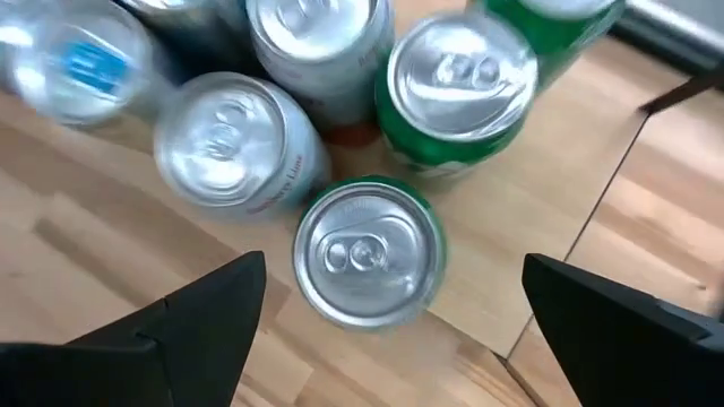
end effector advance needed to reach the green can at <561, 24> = 0.062 m
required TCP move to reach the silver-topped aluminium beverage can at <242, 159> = 0.061 m to the left, 0.021 m up, 0.047 m forward
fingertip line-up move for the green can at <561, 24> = 0.065 m to the right, 0.071 m up
